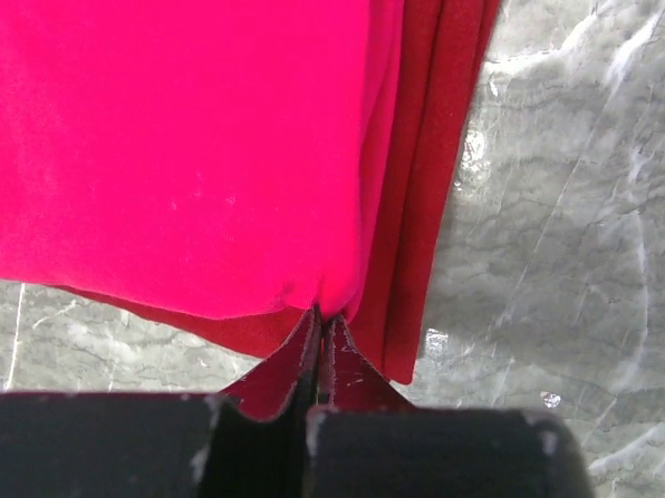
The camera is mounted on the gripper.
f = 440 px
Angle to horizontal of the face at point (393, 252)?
~8 degrees

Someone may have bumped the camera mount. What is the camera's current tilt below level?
~65 degrees

